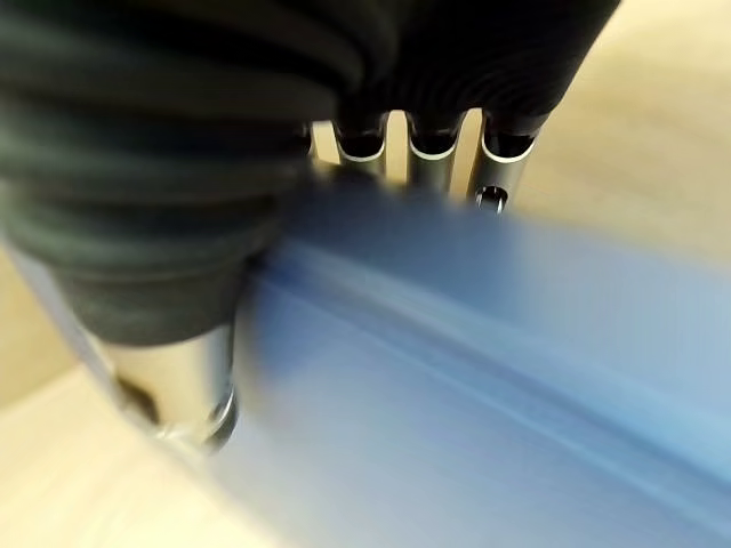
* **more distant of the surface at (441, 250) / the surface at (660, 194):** surface at (660, 194)
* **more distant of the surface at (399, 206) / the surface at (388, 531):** surface at (388, 531)
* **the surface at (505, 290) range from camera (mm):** 69
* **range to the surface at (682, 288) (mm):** 74
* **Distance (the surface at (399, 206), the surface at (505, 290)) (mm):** 36
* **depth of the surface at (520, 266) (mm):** 75
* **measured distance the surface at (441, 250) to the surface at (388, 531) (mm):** 103
